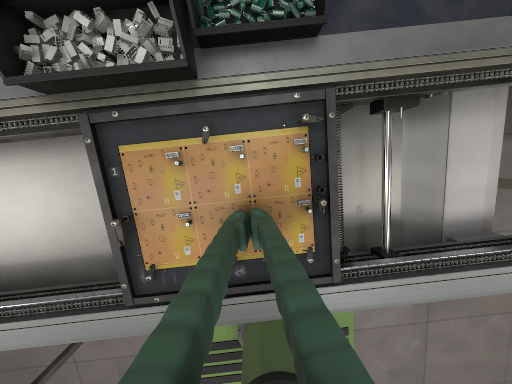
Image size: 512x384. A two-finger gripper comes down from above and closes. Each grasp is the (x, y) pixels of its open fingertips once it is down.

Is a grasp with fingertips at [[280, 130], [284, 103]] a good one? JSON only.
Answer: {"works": false, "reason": "misses"}

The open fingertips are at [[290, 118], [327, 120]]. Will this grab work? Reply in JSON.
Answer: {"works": true}

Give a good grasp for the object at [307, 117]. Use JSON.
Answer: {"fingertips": [[306, 134], [311, 107]]}

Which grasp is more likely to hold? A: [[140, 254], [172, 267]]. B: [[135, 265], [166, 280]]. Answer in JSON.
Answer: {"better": "B", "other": "slips"}

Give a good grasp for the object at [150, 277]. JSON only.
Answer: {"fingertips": [[139, 267], [164, 276]]}

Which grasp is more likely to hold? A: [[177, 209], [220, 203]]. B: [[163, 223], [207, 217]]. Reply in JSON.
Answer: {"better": "B", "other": "slips"}

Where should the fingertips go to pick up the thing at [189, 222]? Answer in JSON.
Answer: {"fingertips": [[172, 207], [197, 229]]}

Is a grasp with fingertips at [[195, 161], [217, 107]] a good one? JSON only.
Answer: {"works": false, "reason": "blocked"}

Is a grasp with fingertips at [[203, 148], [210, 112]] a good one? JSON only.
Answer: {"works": false, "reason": "blocked"}

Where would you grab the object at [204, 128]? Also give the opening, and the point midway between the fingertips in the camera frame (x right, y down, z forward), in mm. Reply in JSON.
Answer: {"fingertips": [[188, 144], [225, 127]], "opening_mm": 49, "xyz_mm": [-60, -69, 222]}

